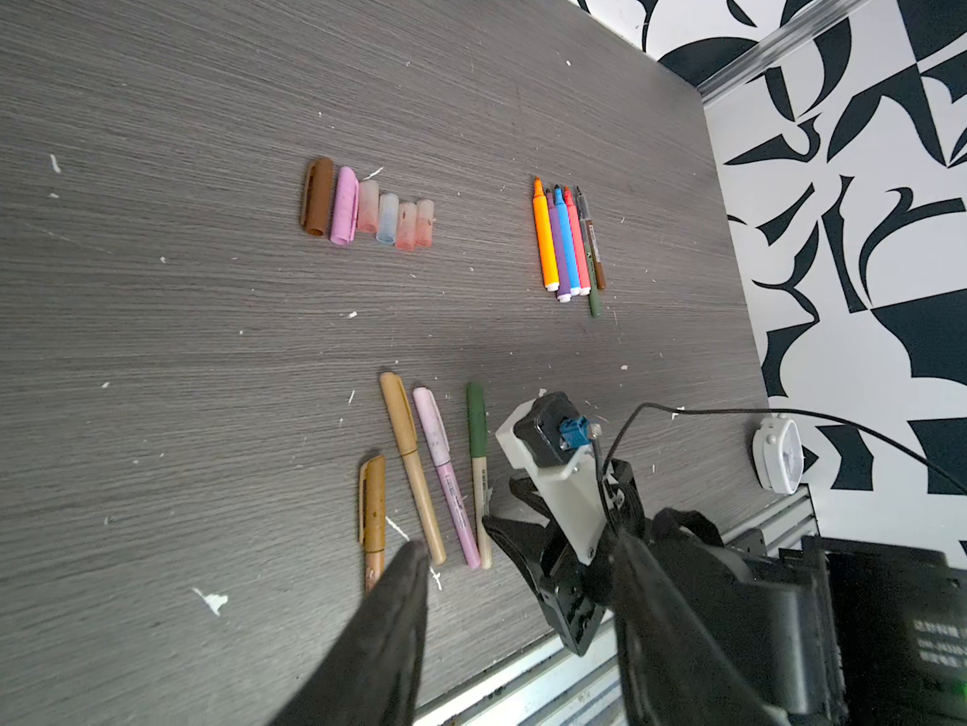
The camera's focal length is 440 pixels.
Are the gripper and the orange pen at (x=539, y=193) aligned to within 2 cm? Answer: no
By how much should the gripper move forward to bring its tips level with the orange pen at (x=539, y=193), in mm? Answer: Still 426 mm.
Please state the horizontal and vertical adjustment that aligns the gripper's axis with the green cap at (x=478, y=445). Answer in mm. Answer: You'd move 29 mm to the left and 166 mm down.
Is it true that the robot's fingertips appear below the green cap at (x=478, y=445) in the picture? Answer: Yes.
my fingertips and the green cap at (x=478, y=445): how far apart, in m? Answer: 0.279 m.
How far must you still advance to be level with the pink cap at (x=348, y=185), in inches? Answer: 11.4 in along the approach axis.
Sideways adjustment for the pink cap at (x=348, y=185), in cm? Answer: Estimate: 12.8 cm to the left.
